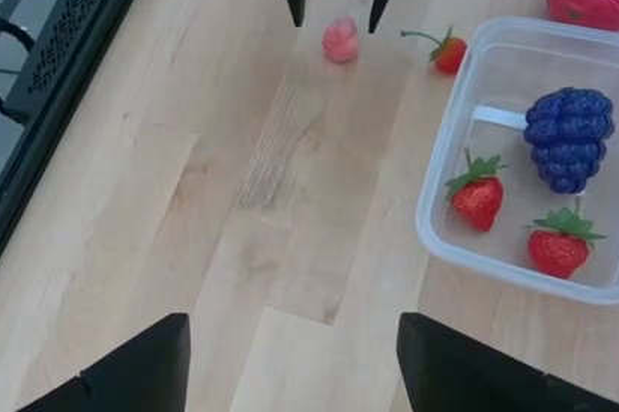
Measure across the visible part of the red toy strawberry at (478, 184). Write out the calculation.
Real size ≈ 4.3 cm
Edge pixels: (464, 216), (491, 158)
Size in the image = √((491 − 464)² + (216 − 158)²) = 64 px
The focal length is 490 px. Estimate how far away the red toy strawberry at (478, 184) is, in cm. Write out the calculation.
Depth = focal length × real size ÷ size in the image = 490 × 4.3 ÷ 64 = 32.9 cm
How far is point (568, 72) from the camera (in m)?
0.32
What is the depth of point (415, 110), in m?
0.36
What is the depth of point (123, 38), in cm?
42.3
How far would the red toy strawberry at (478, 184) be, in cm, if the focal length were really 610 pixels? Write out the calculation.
Depth = focal length × real size ÷ size in the image = 610 × 4.3 ÷ 64 = 41.0 cm
